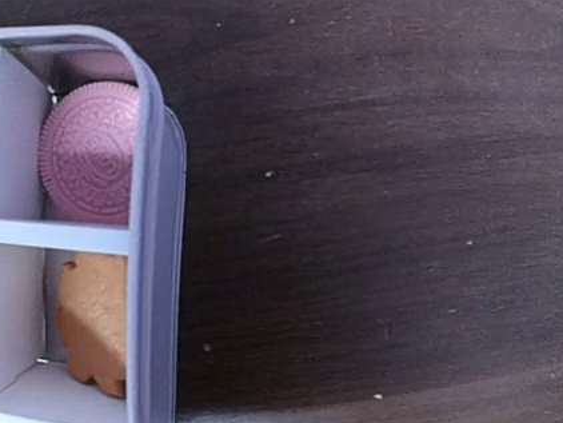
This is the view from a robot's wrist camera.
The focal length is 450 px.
* **line length the surface at (292,162) to the surface at (432,294):** 66mm
* **true distance the surface at (484,342) to the surface at (219,50):** 141mm
* **range the surface at (502,199) to the surface at (230,143):** 101mm
